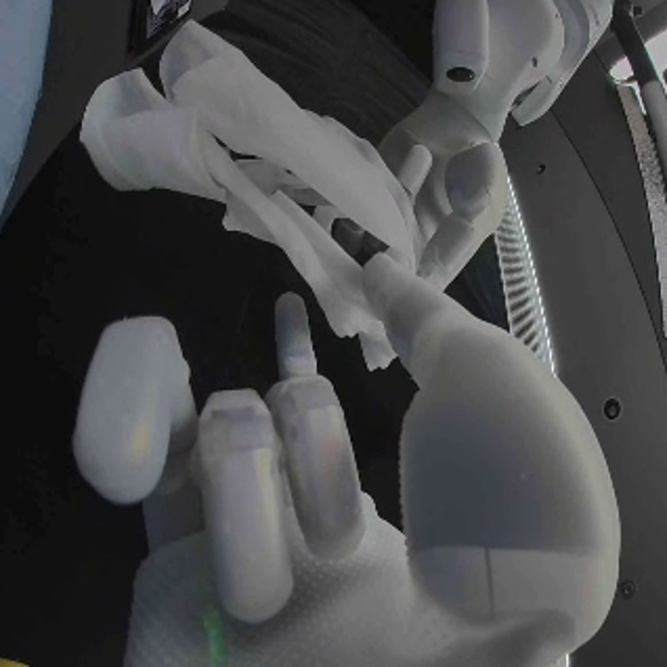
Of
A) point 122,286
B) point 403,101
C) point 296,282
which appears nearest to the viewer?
point 122,286

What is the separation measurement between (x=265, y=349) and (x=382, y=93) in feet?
4.66

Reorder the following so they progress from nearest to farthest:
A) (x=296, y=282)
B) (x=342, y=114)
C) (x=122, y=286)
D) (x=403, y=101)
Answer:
(x=122, y=286), (x=296, y=282), (x=342, y=114), (x=403, y=101)

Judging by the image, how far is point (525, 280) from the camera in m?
1.40

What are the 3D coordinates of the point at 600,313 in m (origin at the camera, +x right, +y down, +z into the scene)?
(1.303, -0.112, 0.990)

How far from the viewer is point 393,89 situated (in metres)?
1.51

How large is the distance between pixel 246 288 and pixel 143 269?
0.781 feet

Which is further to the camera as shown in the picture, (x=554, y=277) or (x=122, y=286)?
(x=554, y=277)

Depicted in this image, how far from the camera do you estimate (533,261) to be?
4.701ft

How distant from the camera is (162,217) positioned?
0.58 m

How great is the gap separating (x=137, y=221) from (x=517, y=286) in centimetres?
173.9

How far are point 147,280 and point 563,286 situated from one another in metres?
1.79

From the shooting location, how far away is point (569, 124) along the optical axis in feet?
4.53

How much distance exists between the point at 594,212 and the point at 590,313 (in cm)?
52.6

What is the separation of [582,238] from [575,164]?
1.648 feet

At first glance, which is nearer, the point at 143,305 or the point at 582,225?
the point at 143,305

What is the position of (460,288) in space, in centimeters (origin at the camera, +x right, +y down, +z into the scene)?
(55.4, -16.7, 115.7)

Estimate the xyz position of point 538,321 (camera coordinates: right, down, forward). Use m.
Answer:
(1.104, -0.071, 1.278)

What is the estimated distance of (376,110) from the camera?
4.205 ft

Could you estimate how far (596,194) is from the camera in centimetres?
112.7

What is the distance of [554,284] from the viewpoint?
4.176 ft

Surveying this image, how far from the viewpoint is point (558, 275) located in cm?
125.6
